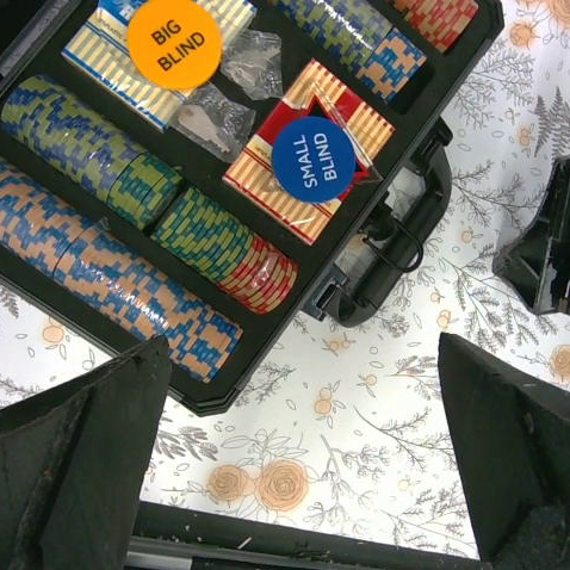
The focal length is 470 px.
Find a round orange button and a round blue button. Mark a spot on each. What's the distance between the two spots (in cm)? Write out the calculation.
Round orange button: at (172, 42), depth ≈ 24.5 cm
Round blue button: at (314, 159), depth ≈ 26.4 cm
Difference across the image ≈ 9.5 cm
Depth difference = 26.4 - 24.5 = 1.9 cm
Straight-line distance = √(difference across the image² + depth difference²) = √(9.5² + 1.9²) = 9.7 cm
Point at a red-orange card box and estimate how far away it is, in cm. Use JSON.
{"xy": [260, 180], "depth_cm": 27.2}
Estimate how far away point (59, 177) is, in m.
0.26
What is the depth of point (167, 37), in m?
0.24
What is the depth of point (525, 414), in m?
0.09
